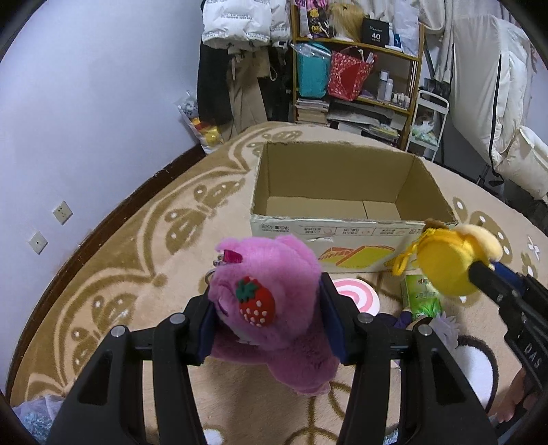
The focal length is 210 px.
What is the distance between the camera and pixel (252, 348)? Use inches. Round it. 4 inches
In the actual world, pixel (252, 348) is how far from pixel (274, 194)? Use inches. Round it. 11 inches
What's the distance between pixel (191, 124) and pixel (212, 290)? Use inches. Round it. 47 inches
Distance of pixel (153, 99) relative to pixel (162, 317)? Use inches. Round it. 44 inches
